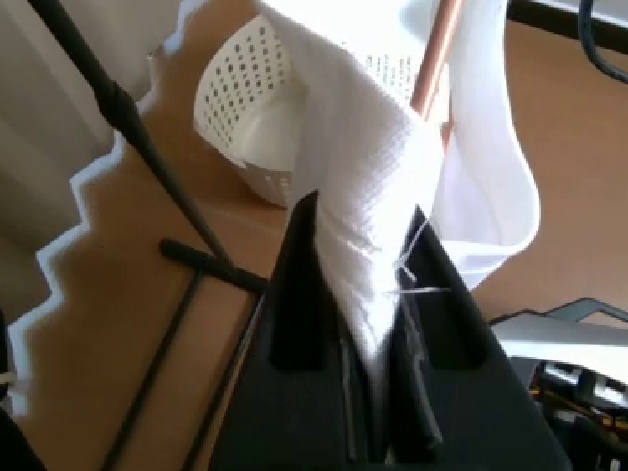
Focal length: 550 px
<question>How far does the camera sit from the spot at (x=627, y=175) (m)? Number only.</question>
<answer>1.267</answer>
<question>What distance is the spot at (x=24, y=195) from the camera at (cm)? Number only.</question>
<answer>104.2</answer>
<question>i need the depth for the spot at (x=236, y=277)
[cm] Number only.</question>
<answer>120.9</answer>
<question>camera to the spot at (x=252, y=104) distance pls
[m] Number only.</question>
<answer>1.226</answer>
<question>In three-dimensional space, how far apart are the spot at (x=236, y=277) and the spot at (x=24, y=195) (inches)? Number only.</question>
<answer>17.7</answer>
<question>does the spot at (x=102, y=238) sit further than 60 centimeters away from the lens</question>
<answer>Yes</answer>
